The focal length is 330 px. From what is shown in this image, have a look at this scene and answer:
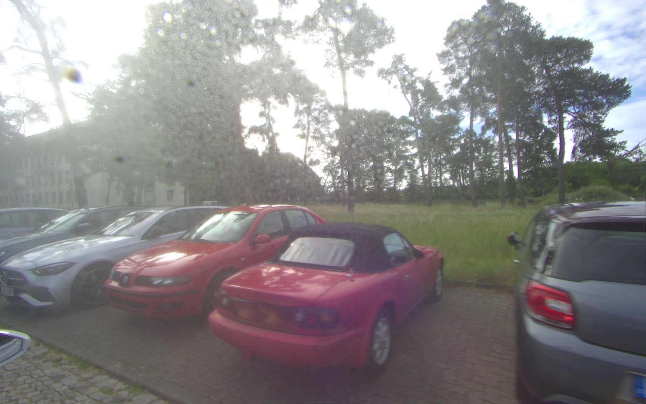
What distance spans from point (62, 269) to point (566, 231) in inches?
234

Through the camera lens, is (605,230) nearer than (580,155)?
Yes

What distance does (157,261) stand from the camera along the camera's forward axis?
4.24 metres

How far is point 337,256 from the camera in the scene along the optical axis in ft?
14.4

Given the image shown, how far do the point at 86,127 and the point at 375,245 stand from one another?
36.7 m

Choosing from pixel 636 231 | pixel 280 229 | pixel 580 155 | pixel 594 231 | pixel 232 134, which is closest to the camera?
pixel 636 231

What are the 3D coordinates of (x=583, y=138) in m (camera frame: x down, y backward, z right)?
(-7.21, -35.62, 28.09)

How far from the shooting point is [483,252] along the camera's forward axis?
713 centimetres

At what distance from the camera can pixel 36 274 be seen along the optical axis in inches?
185

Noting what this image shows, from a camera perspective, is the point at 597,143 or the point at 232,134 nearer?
the point at 232,134

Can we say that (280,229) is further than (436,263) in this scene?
Yes

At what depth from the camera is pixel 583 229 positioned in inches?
88.8

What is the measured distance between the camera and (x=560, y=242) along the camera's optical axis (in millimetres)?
2389

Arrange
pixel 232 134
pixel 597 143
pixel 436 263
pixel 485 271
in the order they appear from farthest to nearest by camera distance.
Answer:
pixel 597 143 → pixel 232 134 → pixel 485 271 → pixel 436 263

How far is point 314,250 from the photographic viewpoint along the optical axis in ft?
12.6

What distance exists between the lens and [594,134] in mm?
36974

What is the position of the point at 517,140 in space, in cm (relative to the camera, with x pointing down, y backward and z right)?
(-761, -3893, 2294)

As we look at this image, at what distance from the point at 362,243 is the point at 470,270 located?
3.42m

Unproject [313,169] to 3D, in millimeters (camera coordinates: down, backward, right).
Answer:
(-6271, -55494, -1747)

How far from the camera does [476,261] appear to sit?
6.42 meters

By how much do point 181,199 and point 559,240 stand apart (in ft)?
236

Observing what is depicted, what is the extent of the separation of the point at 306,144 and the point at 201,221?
5026 cm

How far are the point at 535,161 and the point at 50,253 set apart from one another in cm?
5165
